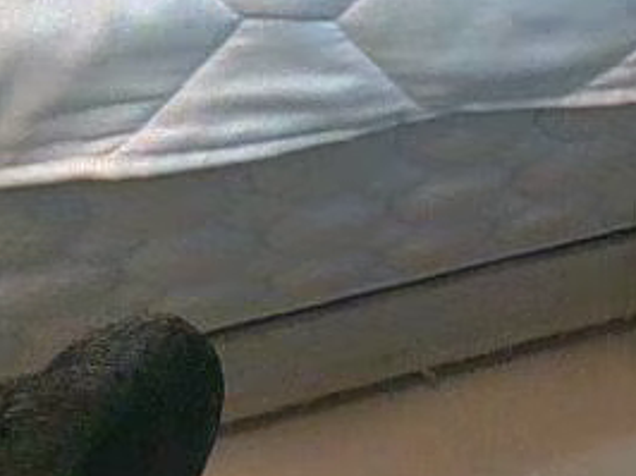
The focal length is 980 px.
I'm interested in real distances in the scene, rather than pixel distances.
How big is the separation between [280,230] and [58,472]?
1.382 ft

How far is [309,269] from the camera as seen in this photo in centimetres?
54.8

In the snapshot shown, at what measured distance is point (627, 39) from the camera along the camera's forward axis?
1.345ft

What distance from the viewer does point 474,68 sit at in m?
0.403

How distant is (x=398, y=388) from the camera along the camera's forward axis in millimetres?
848

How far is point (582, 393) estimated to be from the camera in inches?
33.40

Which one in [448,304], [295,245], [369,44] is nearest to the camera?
[369,44]

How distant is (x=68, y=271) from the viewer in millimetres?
475

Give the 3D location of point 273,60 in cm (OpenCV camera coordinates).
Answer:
(-1.5, -6.7, 37.9)

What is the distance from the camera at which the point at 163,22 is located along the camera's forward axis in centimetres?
36.1

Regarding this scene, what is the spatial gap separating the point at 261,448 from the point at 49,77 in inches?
20.46

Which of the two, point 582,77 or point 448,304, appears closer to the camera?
point 582,77

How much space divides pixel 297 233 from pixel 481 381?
0.405 meters

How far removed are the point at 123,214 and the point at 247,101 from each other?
0.087 meters

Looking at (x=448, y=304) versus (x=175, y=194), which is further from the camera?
(x=448, y=304)

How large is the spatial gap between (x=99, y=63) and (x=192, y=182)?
0.078m

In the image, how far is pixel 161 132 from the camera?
0.389 m

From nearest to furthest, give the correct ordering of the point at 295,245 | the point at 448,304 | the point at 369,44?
the point at 369,44 < the point at 295,245 < the point at 448,304

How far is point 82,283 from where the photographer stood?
48.9 centimetres

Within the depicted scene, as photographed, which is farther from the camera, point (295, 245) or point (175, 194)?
point (295, 245)

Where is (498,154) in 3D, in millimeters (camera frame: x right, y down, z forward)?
(90, -40, 472)

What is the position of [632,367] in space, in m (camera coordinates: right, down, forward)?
(0.290, 0.119, 0.857)

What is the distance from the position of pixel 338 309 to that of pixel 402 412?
0.812ft
